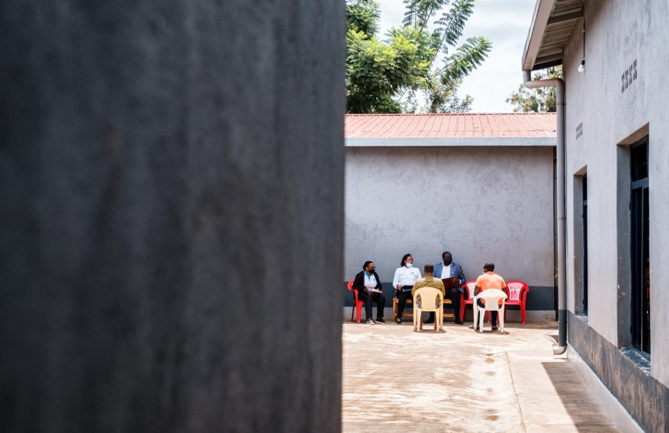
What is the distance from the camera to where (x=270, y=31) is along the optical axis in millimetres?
749

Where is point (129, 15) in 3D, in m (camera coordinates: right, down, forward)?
(-0.16, -0.15, 0.61)

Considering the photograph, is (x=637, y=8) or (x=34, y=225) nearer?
(x=34, y=225)

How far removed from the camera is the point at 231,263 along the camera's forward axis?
69 cm

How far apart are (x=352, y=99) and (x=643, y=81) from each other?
817 inches

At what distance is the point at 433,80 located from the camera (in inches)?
1163

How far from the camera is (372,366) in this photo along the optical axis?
9926 millimetres

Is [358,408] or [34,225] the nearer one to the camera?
[34,225]

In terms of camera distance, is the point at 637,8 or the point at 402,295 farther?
the point at 402,295

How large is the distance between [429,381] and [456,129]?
913 centimetres

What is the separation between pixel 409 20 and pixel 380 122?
12.5m

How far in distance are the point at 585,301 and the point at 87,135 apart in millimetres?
9505

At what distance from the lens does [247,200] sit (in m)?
0.71

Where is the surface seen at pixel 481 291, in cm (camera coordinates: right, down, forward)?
(264, 135, 1420)

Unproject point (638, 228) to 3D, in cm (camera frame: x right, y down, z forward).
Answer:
(248, 10, 645)

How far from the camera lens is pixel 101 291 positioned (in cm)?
59

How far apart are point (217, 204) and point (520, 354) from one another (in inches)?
425

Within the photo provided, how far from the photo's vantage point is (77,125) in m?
0.58

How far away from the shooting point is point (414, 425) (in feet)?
22.1

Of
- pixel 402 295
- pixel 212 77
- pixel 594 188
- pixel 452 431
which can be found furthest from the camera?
pixel 402 295

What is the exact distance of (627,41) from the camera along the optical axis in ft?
19.6

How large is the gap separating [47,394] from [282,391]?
0.85ft

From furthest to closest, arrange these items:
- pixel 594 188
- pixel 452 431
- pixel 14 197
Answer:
pixel 594 188 → pixel 452 431 → pixel 14 197
